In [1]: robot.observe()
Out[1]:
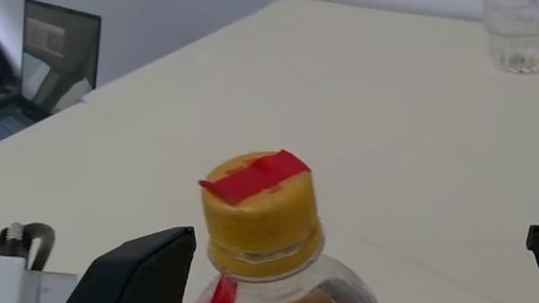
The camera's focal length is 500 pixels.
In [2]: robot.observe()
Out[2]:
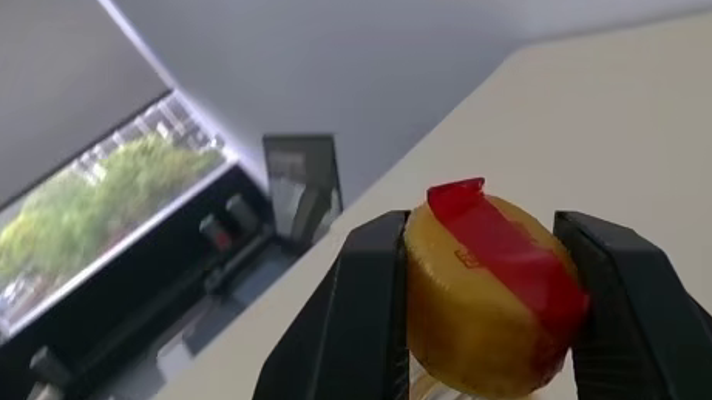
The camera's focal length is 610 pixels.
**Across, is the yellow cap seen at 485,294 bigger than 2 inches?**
no

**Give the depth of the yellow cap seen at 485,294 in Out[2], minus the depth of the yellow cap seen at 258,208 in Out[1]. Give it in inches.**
-1.4

